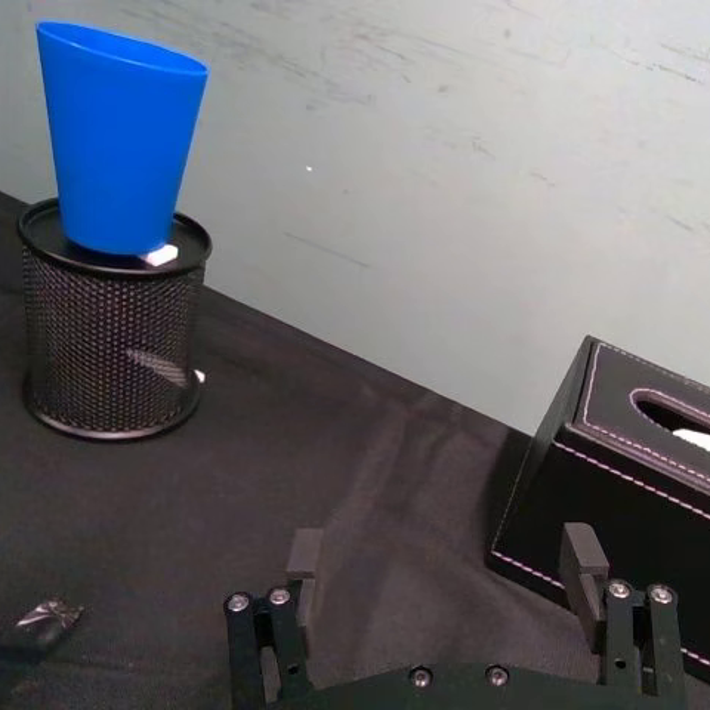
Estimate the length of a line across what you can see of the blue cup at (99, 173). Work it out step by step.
Actual size: about 9.4 cm
Endpoints: (85, 248), (125, 36)
Size in the image = sqrt((125 - 85)^2 + (248 - 36)^2) = 216 px
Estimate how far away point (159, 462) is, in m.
0.292
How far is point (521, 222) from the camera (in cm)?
66.4
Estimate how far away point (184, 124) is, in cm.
23.6
